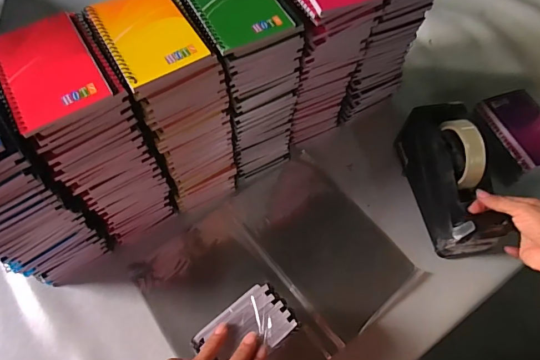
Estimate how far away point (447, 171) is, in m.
0.473
